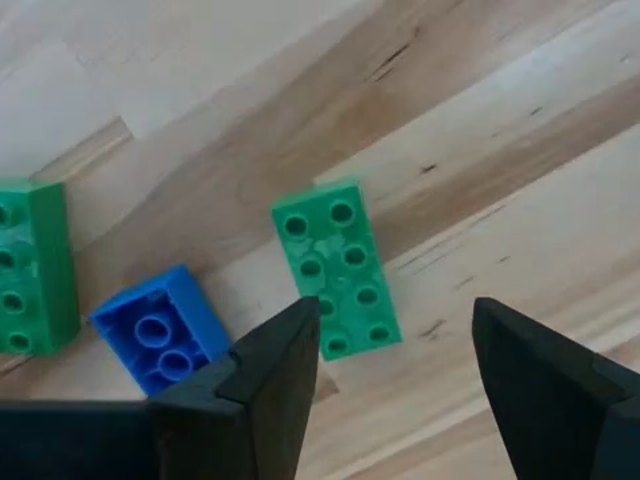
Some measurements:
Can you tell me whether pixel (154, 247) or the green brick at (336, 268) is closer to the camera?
The green brick at (336, 268).
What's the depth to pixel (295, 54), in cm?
I'd say 14.8 centimetres.
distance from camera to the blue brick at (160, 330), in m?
I'd say 0.165 metres.
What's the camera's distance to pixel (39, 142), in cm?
16.3 centimetres, roughly.
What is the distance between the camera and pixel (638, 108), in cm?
Close to 14.5 centimetres.
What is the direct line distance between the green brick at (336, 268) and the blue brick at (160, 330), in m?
roughly 0.070 metres
